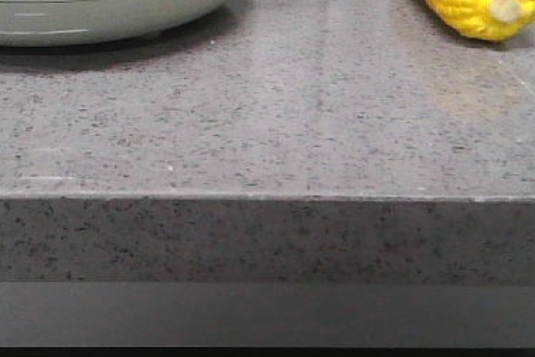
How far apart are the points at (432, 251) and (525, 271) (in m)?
0.04
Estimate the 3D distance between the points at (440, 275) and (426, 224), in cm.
2.4
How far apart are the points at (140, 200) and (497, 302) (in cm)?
16.2
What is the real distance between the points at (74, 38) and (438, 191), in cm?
18.5
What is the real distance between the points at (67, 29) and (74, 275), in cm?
12.7
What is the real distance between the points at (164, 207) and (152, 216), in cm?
0.6
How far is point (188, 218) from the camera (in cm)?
25.5
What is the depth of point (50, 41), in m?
0.35
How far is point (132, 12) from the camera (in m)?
0.35
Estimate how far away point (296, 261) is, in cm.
26.2
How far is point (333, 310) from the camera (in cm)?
29.7
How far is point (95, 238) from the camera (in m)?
0.26
